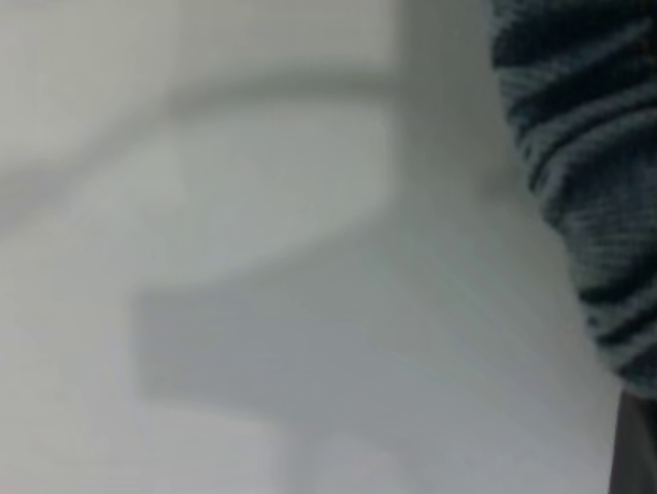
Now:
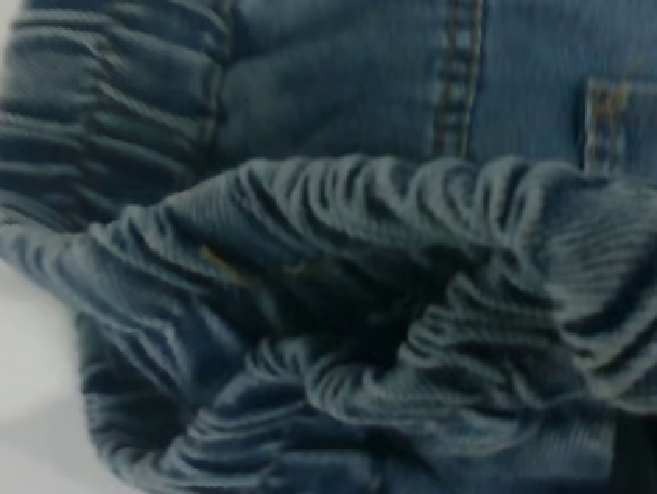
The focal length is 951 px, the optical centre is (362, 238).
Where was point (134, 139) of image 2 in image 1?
out of view
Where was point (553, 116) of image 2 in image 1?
out of view
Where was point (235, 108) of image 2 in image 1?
out of view
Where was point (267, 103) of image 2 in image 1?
out of view
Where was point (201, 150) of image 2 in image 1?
out of view
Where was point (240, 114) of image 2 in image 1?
out of view
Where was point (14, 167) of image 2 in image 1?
out of view
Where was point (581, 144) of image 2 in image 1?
out of view
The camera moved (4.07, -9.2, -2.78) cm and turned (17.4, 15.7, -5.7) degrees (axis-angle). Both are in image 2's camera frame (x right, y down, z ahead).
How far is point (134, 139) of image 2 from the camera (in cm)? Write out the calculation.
In image 1: out of view, so can't triangulate
Estimated depth: about 17.0 cm
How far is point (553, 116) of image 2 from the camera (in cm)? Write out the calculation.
In image 1: out of view, so can't triangulate
Estimated depth: about 18.0 cm
